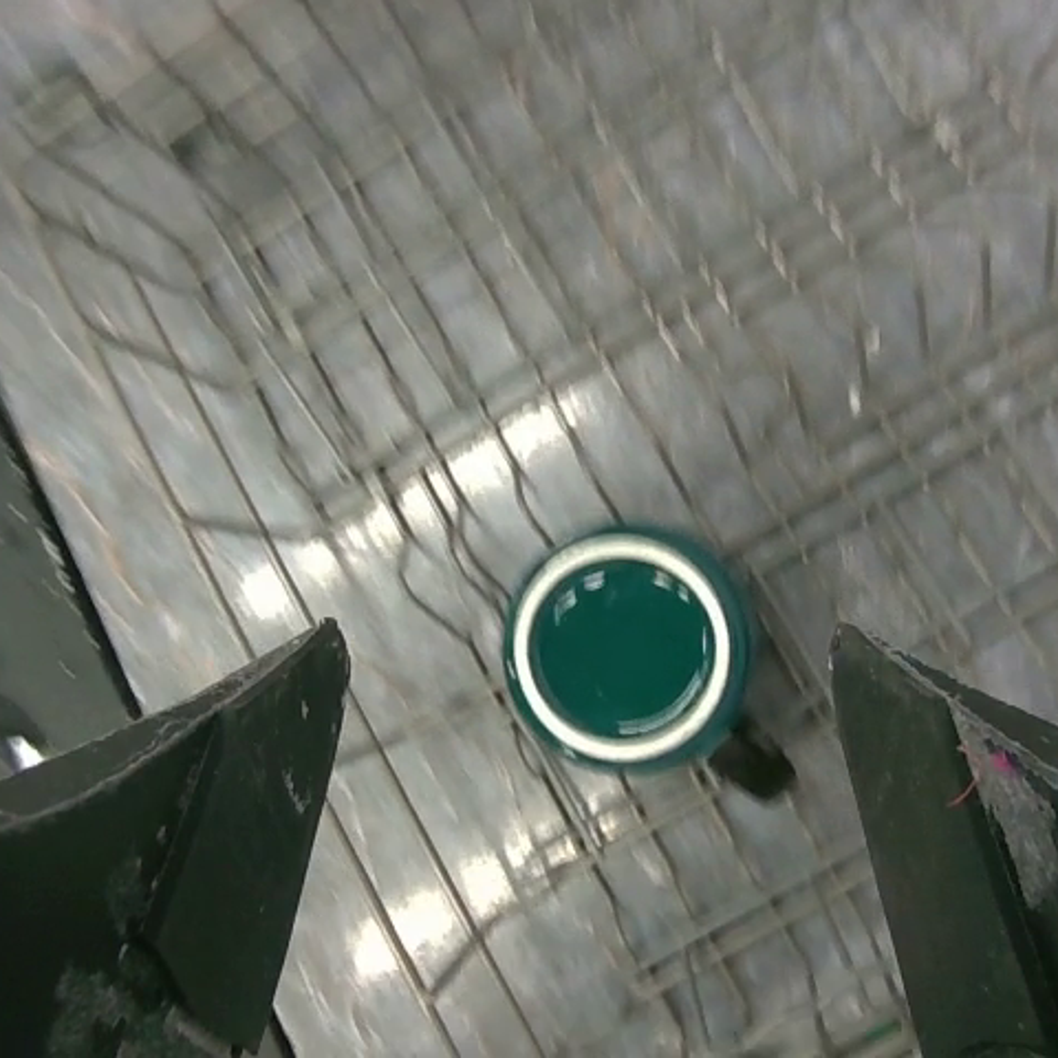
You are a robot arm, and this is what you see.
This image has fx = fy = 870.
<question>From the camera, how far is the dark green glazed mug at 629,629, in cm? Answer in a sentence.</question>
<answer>The distance from the camera to the dark green glazed mug at 629,629 is 27.8 centimeters.</answer>
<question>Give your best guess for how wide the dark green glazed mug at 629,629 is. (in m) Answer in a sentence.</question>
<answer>A grasp on the dark green glazed mug at 629,629 requires a jaw opening of about 0.080 meters.</answer>
